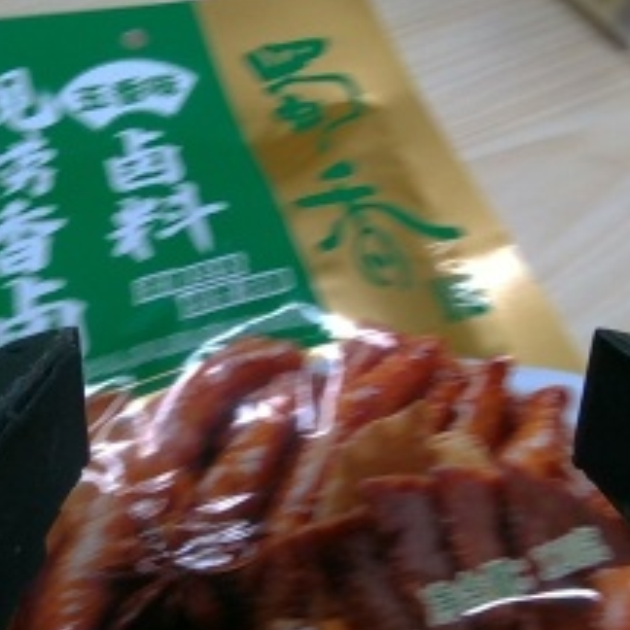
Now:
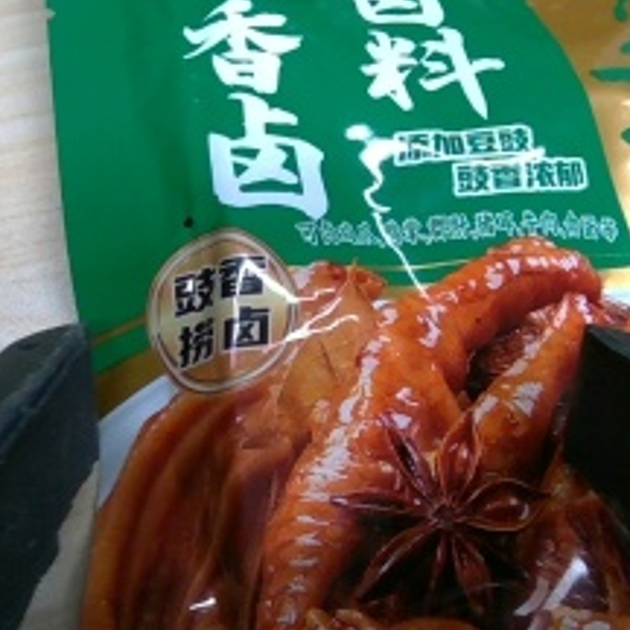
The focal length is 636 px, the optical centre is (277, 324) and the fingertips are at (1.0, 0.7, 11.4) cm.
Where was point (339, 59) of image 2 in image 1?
[95, 229]
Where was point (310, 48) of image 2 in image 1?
[74, 224]
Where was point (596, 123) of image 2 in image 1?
[297, 240]
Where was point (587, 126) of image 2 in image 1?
[291, 244]
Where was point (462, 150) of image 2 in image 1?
[189, 281]
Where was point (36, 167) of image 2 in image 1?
out of view
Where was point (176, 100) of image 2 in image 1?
out of view
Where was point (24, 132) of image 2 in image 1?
out of view
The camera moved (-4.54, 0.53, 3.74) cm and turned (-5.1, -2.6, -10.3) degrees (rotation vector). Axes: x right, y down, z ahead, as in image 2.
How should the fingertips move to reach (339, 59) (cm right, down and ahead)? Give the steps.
Same point in image 1: (95, 229)
Lens distortion: small
Without the rotation = (95, 229) rotated by (5.1, 2.6, 10.3) degrees = (148, 143)
Disparity in x = 148 − 339 = -191 px
Pixels from centre = 148 − 277 = -129 px
Depth = (focal length × move right − pixels from centre × move ahead) / disparity = (636 × (-4.54) − (-129) × 3.74) / (-191) = (-2887.44 − (-482.46)) / (-191) = -2404.98 / (-191) = 12.6 cm
Right of the camera = (x − centre x) × depth / focal length = (339 − 277) × 12.6 / 636 = 1.2 cm
Down from the camera = (y − centre y) × depth / focal length = (59 − 324) × 12.6 / 636 = -5.2 cm
From the fingertips = (right, down, depth) − fingertips = (1.2, -5.2, 12.6) − (1.0, 0.7, 11.4) = (0.2, -5.9, 1.2) cm
Between the fingers? no
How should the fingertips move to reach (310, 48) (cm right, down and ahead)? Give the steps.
Same point in image 1: (74, 224)
Lens distortion: small
Without the rotation = (74, 224) rotated by (5.1, 2.6, 10.3) degrees = (128, 134)
Disparity in x = 128 − 310 = -182 px
Pixels from centre = 128 − 277 = -149 px
Depth = (focal length × move right − pixels from centre × move ahead) / disparity = (636 × (-4.54) − (-149) × 3.74) / (-182) = (-2887.44 − (-557.26)) / (-182) = -2330.18 / (-182) = 12.8 cm
Right of the camera = (x − centre x) × depth / focal length = (310 − 277) × 12.8 / 636 = 0.7 cm
Down from the camera = (y − centre y) × depth / focal length = (48 − 324) × 12.8 / 636 = -5.6 cm
From the fingertips = (right, down, depth) − fingertips = (0.7, -5.6, 12.8) − (1.0, 0.7, 11.4) = (-0.3, -6.3, 1.4) cm
Between the fingers? no
